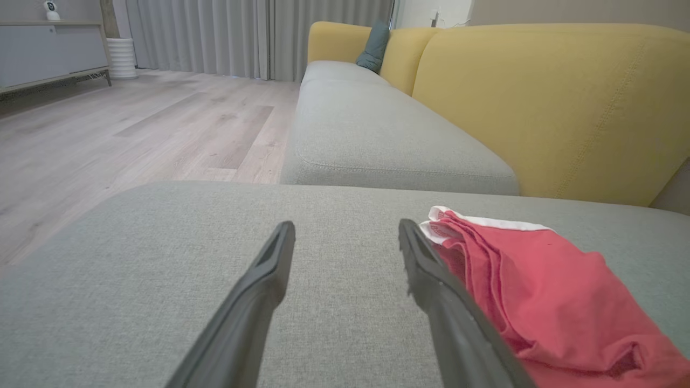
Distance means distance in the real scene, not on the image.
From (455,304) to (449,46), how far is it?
1319 millimetres

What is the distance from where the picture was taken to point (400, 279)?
0.770 feet

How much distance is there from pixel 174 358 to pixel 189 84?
3.143 m

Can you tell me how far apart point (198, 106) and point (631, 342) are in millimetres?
2370

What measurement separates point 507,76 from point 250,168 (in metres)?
1.037

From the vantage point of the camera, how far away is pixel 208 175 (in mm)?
1109

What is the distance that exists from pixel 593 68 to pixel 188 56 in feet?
12.833

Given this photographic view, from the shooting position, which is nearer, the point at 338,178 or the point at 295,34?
the point at 338,178

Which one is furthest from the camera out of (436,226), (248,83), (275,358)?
(248,83)

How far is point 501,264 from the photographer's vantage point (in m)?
0.174

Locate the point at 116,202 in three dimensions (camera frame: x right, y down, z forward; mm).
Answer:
(-286, -4, 320)

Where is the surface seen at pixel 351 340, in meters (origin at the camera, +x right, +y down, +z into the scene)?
(0.004, 0.095, 0.184)

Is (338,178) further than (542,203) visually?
Yes

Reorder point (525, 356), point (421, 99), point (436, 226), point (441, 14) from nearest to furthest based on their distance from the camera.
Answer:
point (525, 356)
point (436, 226)
point (421, 99)
point (441, 14)

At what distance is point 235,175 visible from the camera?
1.129 m

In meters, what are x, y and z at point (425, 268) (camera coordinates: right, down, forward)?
(0.025, 0.019, 0.080)

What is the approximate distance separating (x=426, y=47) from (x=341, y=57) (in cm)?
133.5

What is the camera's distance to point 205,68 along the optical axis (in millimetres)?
3239

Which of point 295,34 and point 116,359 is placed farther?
point 295,34

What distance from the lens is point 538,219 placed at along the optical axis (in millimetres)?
354

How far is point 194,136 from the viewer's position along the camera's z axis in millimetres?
1473

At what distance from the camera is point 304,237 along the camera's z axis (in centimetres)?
27.5

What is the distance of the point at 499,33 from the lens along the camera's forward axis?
835mm
